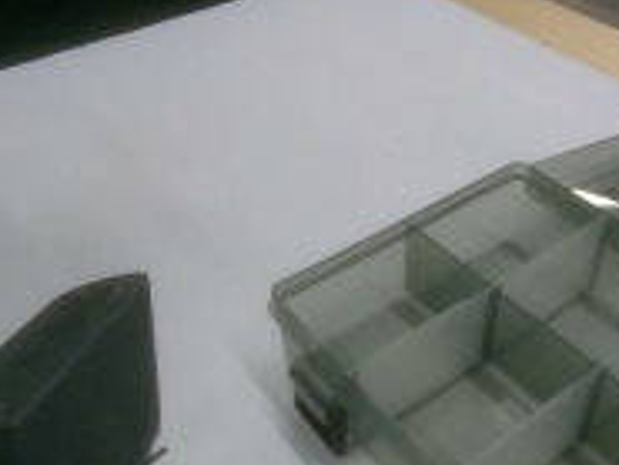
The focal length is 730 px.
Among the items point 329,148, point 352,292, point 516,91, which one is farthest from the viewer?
point 516,91

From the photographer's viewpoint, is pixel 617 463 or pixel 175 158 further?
pixel 175 158

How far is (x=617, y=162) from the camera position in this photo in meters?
0.354

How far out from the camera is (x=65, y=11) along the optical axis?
0.684 meters

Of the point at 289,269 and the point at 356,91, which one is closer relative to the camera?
the point at 289,269

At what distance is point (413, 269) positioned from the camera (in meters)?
0.297

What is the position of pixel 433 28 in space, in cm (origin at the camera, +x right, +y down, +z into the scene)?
(8.9, -14.4, 51.5)

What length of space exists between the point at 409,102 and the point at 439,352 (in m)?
0.221

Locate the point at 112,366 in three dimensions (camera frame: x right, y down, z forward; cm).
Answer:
(-2.1, 1.5, 8.0)

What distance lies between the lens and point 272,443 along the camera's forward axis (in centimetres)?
26.1

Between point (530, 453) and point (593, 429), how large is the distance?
0.031 metres

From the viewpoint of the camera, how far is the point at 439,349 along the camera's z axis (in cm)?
25.5

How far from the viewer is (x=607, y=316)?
0.293 meters

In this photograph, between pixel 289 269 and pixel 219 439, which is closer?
pixel 219 439

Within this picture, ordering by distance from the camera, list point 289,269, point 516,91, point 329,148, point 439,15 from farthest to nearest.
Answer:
point 439,15 → point 516,91 → point 329,148 → point 289,269

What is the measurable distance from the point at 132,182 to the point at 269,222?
0.279ft

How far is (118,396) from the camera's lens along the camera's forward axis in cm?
8.1

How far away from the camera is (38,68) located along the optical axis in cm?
50.5

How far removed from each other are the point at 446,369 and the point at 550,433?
5.0 cm

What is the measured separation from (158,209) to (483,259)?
164 millimetres

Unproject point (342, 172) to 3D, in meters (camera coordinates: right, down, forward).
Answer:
(0.019, -0.032, 0.390)

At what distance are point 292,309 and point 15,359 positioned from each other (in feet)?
0.655

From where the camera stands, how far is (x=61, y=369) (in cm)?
7.0
